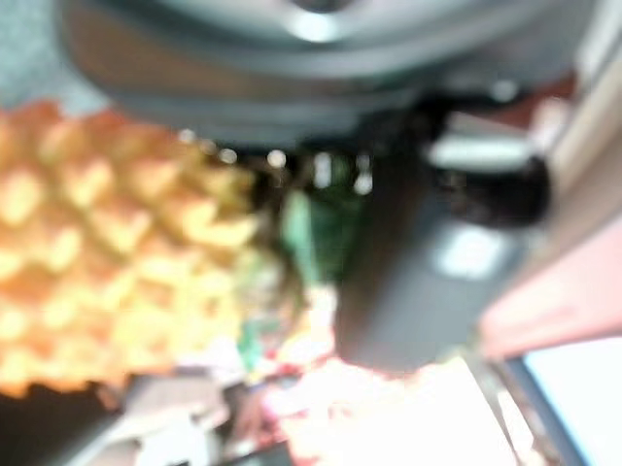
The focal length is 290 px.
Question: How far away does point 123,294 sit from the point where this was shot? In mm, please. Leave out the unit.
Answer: 95

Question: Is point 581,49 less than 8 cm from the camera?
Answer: yep

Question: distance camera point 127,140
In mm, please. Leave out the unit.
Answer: 91

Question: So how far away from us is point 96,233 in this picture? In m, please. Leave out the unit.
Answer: 0.089

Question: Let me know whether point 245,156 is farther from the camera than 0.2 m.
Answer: nope

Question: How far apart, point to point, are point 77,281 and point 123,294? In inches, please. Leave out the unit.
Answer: 0.5

